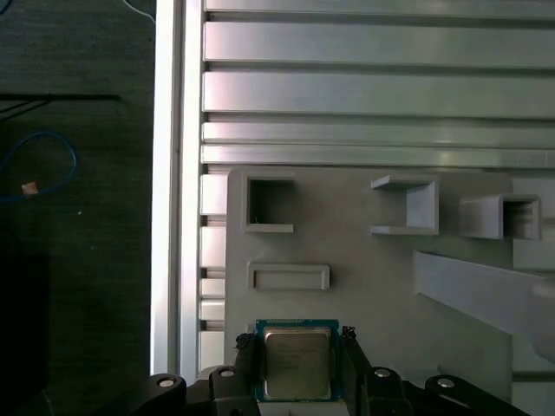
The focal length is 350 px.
What's the depth of the surface at column 275, row 222 in this frame, in meters?
0.26 m
Let me check the distance from the grey plastic tray at column 374, row 294 to the surface at column 72, row 126. In meters, please.
1.19 m
For this image, determine the depth of the cpu at column 297, row 362. In meters, please.
0.15 m
If I'm looking through this camera, how far away is the grey plastic tray at column 374, row 294, in meters?
0.26 m
Let me know the depth of the surface at column 397, row 209. In meters, please.
0.26 m
